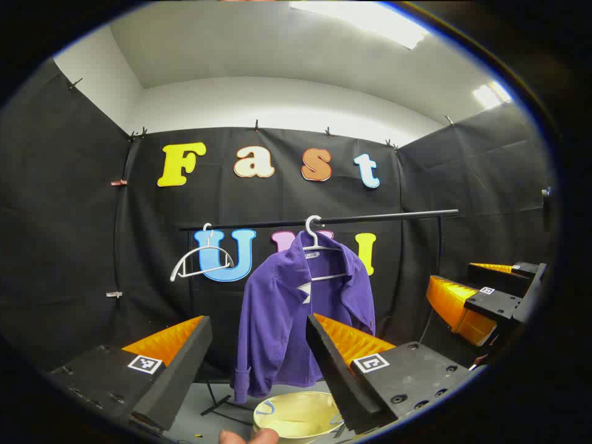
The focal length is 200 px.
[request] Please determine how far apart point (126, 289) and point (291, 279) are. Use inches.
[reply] 42 inches.
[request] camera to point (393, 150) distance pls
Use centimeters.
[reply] 138 centimeters.
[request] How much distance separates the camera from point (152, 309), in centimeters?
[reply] 84 centimeters.
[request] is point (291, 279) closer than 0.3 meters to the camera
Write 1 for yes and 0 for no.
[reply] 0
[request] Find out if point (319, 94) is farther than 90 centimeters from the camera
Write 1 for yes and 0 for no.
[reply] 1
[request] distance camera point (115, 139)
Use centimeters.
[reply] 71 centimeters.
